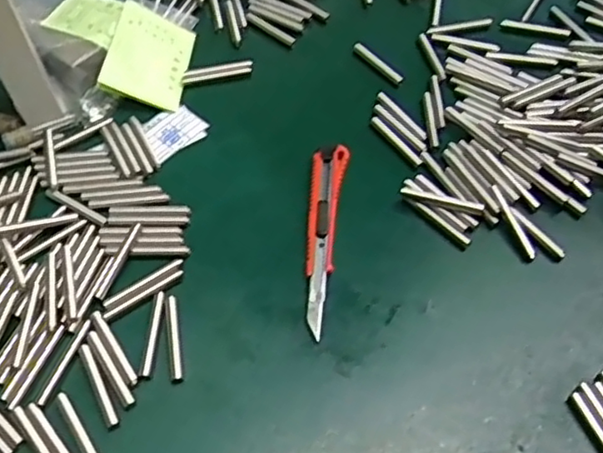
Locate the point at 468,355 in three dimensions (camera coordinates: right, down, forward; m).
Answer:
(0.105, 0.082, 0.405)

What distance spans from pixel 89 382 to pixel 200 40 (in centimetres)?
32.4

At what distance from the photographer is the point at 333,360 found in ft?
1.330

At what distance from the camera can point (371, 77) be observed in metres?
0.555

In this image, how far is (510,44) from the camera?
1.856ft

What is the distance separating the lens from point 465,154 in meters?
0.483

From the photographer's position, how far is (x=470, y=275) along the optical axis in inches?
17.34

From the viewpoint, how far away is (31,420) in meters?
0.384

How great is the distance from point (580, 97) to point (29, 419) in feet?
1.478

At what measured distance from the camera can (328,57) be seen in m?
0.564

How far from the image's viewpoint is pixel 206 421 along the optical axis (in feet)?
1.256

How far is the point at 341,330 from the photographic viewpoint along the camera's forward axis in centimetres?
41.5

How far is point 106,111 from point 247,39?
0.141 m

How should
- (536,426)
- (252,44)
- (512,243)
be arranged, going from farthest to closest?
(252,44) > (512,243) > (536,426)

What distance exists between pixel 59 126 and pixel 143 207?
4.30 inches

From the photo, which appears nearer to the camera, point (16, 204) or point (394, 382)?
point (394, 382)

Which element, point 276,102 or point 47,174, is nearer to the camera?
point 47,174

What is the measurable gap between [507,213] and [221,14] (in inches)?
12.63

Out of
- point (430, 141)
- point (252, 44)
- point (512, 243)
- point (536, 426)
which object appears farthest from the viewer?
point (252, 44)

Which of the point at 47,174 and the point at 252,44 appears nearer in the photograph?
the point at 47,174

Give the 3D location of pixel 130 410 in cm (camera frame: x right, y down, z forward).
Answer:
(-10.3, 11.0, 38.6)

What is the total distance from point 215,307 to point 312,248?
7.8 cm

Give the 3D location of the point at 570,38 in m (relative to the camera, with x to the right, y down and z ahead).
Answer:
(0.235, -0.164, 0.562)
